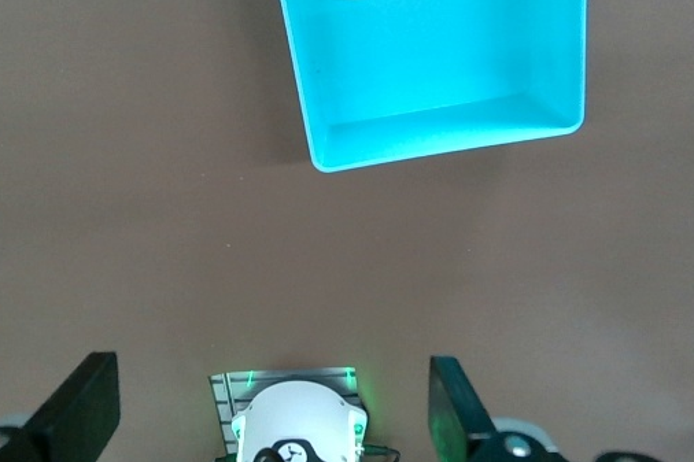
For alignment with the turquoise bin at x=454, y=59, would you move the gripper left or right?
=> Right.
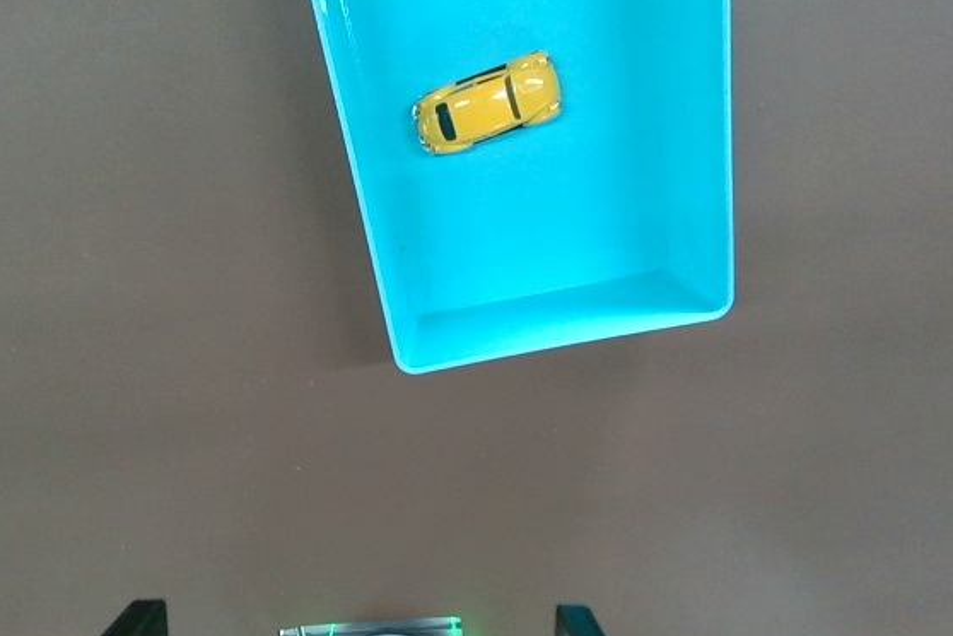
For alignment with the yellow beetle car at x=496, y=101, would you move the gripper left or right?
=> Right.
